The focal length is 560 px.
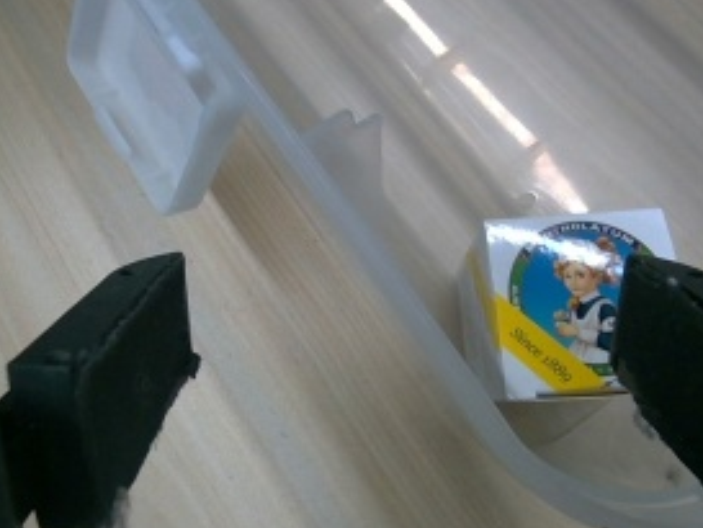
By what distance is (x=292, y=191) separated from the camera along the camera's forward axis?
0.22m

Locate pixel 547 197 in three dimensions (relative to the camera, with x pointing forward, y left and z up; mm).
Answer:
(210, -74, 25)

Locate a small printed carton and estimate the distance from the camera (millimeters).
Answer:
(560, 310), 133 millimeters

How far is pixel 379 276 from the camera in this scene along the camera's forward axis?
0.20 metres

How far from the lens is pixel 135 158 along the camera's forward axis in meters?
0.16

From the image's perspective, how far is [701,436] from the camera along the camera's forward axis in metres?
0.08

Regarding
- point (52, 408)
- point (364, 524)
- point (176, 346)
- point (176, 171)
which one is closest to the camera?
point (52, 408)

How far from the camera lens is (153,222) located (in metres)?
0.22

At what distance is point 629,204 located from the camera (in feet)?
0.68

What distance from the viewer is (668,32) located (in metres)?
0.23

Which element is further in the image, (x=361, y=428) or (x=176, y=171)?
(x=361, y=428)

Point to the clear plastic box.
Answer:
(395, 225)

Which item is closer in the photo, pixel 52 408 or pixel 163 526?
pixel 52 408

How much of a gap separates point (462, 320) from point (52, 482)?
0.475 ft

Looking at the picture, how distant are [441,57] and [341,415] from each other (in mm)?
147

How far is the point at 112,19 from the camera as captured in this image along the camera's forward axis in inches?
6.50

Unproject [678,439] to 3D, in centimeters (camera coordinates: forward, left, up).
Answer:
(8.1, -4.7, -2.5)

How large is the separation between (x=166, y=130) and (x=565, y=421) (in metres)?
0.16

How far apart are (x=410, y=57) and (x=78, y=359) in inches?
7.81
